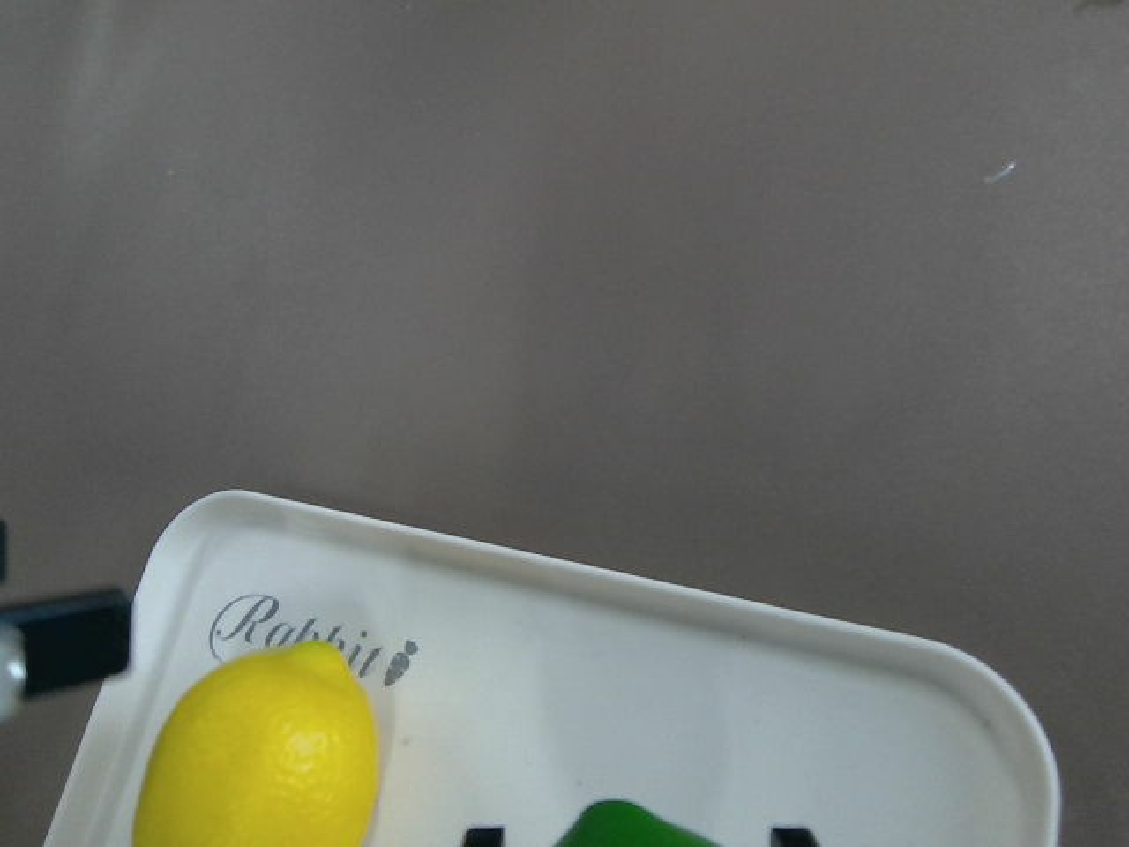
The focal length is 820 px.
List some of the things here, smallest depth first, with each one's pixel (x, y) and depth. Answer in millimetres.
yellow lemon: [277, 747]; 226 mm
white tray: [515, 690]; 265 mm

